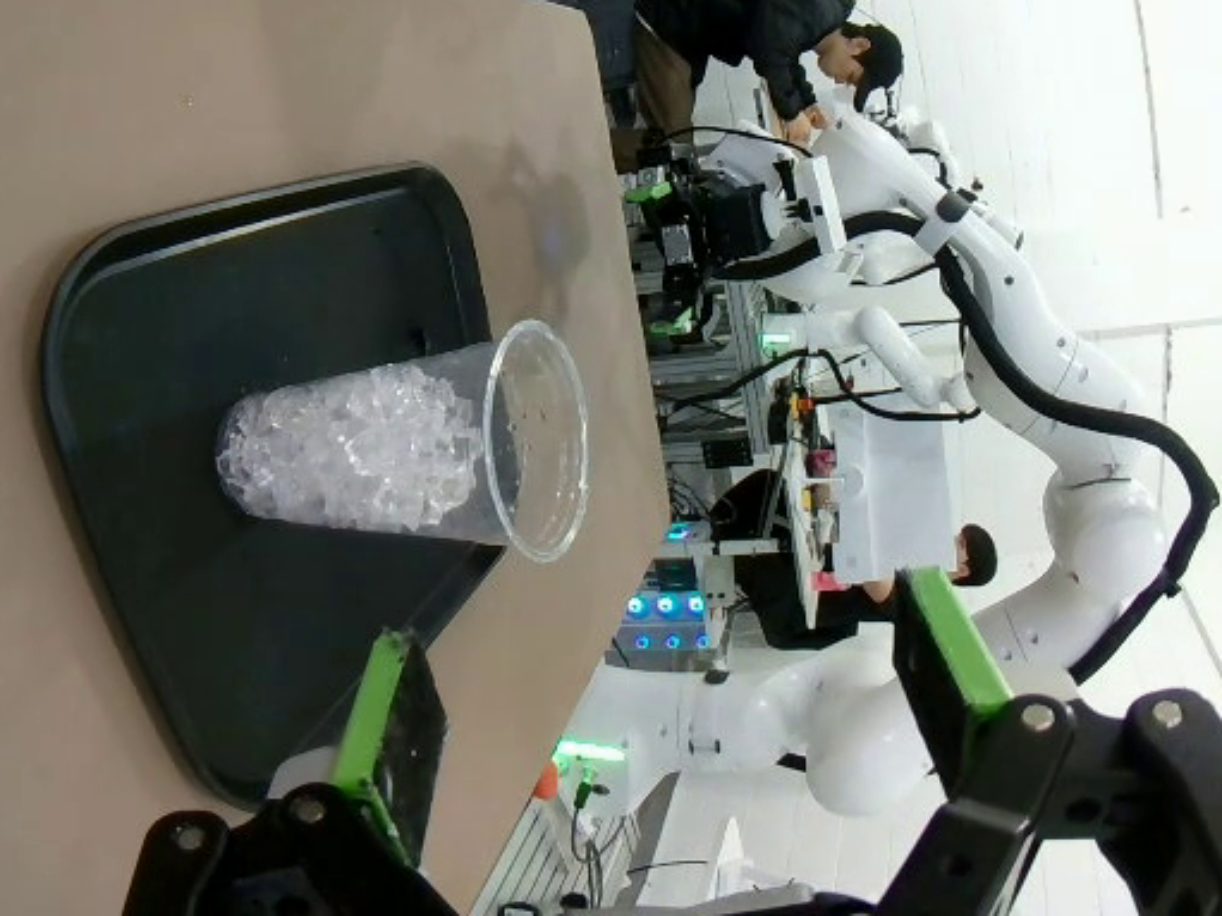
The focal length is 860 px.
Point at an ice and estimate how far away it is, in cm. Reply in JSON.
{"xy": [376, 448], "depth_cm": 31.0}
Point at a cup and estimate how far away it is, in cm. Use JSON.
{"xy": [460, 443], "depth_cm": 29.5}
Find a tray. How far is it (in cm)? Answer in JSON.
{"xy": [211, 304], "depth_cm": 34.8}
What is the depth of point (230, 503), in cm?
35.5
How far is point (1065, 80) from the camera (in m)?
3.499
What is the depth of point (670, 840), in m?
2.927
